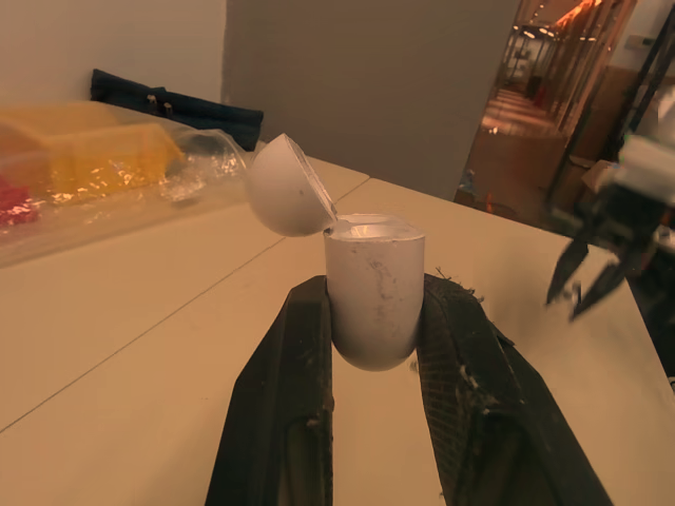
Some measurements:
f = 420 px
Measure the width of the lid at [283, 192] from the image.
roughly 0.6 inches
